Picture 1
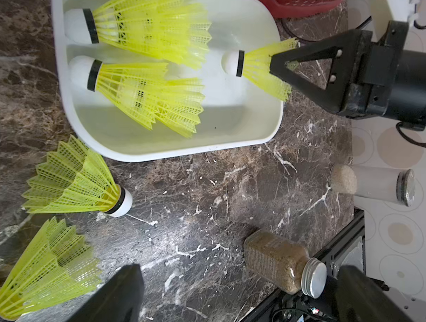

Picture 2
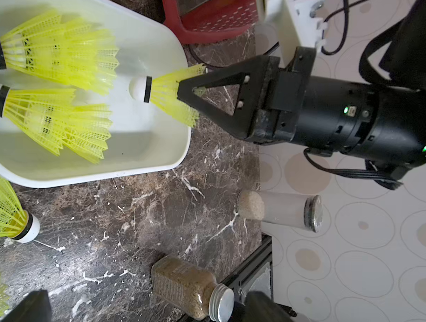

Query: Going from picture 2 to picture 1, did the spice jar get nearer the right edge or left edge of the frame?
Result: right edge
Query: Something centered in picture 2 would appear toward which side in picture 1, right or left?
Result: right
